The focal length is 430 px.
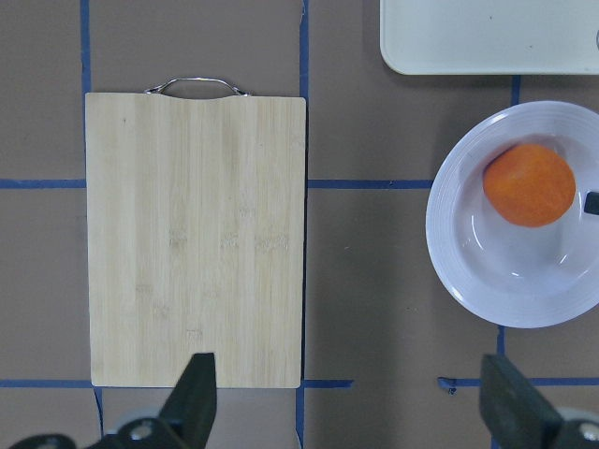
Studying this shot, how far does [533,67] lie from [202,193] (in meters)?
0.401

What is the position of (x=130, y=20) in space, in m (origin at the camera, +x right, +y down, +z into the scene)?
(-0.189, -0.228, 0.479)

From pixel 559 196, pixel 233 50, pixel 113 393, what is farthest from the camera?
pixel 113 393

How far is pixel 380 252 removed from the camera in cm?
51.0

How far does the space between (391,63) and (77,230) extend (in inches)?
15.91

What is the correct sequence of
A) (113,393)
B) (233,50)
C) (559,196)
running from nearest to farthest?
1. (559,196)
2. (233,50)
3. (113,393)

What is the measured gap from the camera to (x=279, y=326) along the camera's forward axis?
1.646 feet

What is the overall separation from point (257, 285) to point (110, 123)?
244 millimetres

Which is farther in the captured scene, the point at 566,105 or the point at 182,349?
the point at 182,349

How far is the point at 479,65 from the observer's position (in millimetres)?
489

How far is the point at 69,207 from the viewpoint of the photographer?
0.496 metres

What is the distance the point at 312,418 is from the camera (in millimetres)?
526

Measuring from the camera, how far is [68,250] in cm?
50.1

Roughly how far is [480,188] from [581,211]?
0.116m

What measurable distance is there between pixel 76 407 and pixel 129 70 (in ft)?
1.314

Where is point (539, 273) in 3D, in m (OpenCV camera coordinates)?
(0.279, 0.056, 0.510)

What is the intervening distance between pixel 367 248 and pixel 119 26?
37.4 cm

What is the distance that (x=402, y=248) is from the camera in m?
0.511

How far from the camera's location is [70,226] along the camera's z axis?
498 millimetres

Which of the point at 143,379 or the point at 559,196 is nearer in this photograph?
the point at 559,196

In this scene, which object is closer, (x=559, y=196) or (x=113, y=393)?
(x=559, y=196)

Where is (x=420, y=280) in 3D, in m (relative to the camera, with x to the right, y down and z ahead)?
(0.141, 0.064, 0.514)

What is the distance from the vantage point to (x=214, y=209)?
1.608 ft
